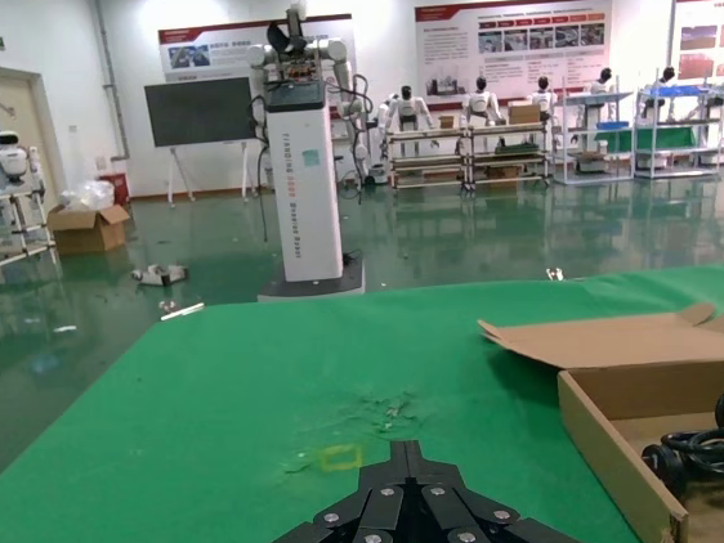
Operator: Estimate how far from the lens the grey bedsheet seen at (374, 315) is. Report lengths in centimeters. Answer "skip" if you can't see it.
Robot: skip
Operator: For this image, determine the depth of pixel (44, 328). Report lengths in centimeters.
Robot: about 313 cm
